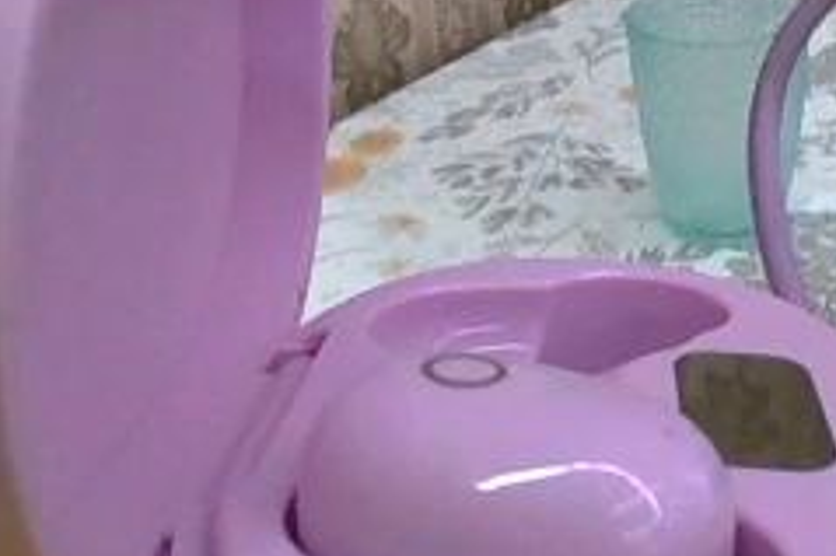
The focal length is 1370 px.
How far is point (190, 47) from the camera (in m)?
0.08
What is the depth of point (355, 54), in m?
0.76
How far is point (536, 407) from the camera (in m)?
0.07
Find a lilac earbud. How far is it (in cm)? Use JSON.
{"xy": [550, 494], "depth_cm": 6.0}
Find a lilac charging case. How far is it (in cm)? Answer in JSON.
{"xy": [75, 372], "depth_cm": 6.6}
